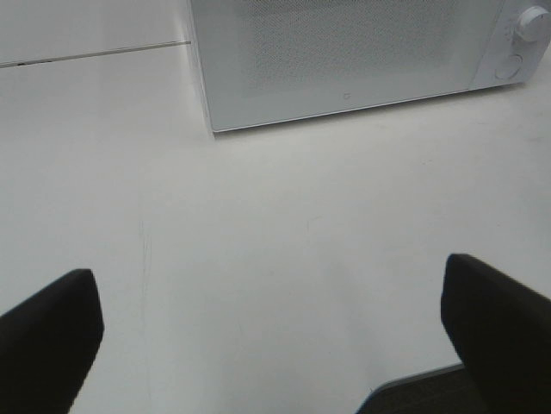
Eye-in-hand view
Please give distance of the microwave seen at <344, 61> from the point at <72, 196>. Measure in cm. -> Best guess: 34.3 cm.
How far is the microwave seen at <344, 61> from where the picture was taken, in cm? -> Approximately 49.0 cm.
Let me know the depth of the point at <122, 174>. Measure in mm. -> 500 mm or so.
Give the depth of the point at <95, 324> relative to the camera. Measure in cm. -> Maybe 11.8 cm.
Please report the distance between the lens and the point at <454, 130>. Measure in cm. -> 53.4 cm from the camera.
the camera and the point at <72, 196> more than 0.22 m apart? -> yes
